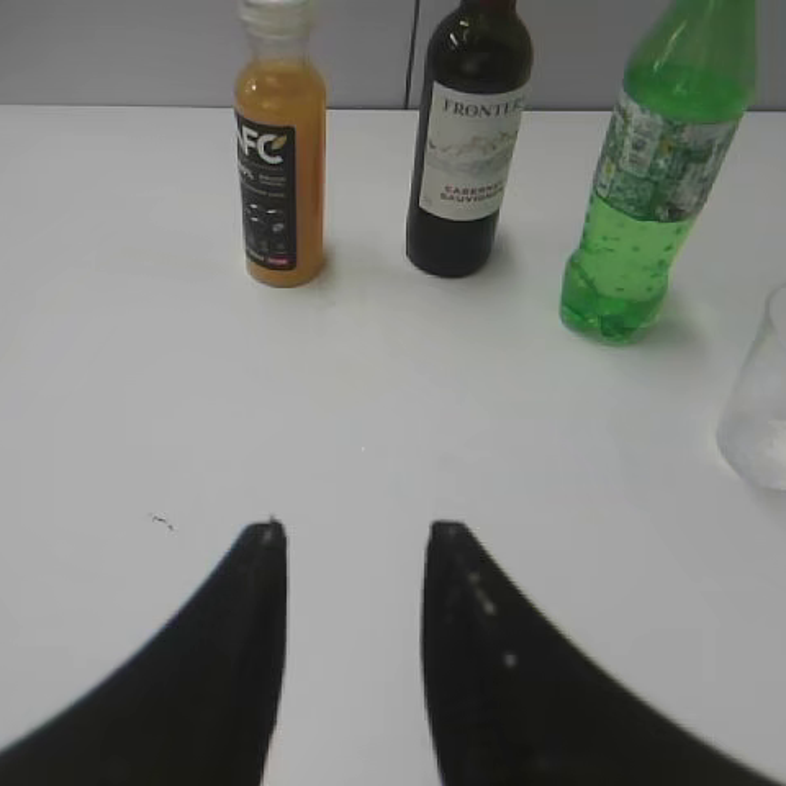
In a sideways sweep starting at the far left edge of the camera view, does the gripper line up with the wine bottle at x=470, y=154 after or before its current spot?
A: after
B: before
A: after
Sweeping your eyes across the image from left to right, which do you reach first, the orange juice bottle at x=277, y=172 or the sprite?
A: the sprite
B: the orange juice bottle
B: the orange juice bottle
After a horizontal mirror of the image, is the sprite found to the right or left of the wine bottle at x=470, y=154?
A: right
B: left
B: left
